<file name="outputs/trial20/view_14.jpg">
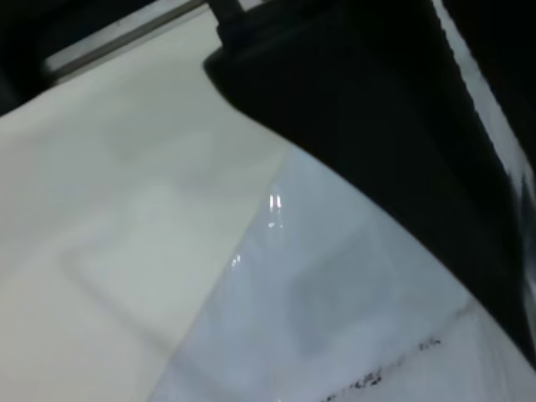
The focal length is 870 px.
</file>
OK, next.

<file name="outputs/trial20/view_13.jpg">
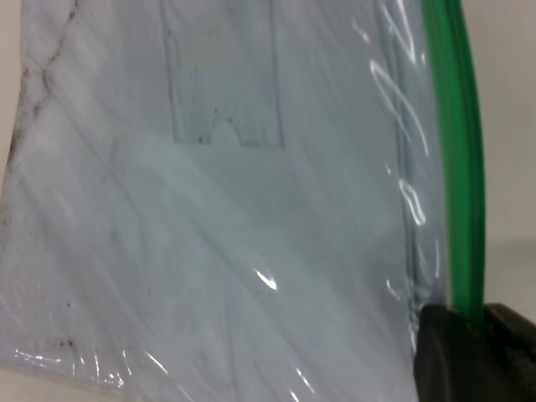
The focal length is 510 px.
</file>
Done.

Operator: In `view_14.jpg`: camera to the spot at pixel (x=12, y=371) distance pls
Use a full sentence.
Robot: The camera sees the spot at pixel (x=12, y=371) at a depth of 34.1 cm.
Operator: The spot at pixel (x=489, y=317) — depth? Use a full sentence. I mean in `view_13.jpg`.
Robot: The camera depth at the spot at pixel (x=489, y=317) is 11.6 cm.
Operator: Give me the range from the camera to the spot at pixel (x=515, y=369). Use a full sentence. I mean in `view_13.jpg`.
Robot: The spot at pixel (x=515, y=369) has a depth from the camera of 9.8 cm.
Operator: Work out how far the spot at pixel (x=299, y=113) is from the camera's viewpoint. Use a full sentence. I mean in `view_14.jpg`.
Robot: The camera's distance to the spot at pixel (x=299, y=113) comes out to 13.7 cm.
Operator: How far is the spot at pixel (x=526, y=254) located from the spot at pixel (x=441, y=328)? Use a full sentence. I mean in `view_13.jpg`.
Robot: As the crow flies, the spot at pixel (x=526, y=254) to the spot at pixel (x=441, y=328) is 10.3 cm.
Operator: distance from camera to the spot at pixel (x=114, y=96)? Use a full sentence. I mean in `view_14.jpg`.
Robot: The camera is separated from the spot at pixel (x=114, y=96) by 37.9 cm.
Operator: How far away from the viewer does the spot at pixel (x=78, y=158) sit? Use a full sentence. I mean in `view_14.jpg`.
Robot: From the lens, the spot at pixel (x=78, y=158) is about 37.2 cm away.
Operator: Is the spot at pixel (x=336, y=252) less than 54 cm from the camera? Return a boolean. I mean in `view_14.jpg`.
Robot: True
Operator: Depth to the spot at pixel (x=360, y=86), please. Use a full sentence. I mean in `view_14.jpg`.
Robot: Relative to the camera, the spot at pixel (x=360, y=86) sits at a depth of 13.3 cm.
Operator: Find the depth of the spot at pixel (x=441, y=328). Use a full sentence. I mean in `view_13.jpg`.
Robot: The distance between the lens and the spot at pixel (x=441, y=328) is 11.5 cm.
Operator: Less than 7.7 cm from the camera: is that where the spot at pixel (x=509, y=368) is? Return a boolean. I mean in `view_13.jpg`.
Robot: False
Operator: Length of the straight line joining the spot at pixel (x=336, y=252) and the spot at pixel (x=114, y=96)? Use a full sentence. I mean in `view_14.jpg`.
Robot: The actual distance between the spot at pixel (x=336, y=252) and the spot at pixel (x=114, y=96) is close to 12.7 cm.
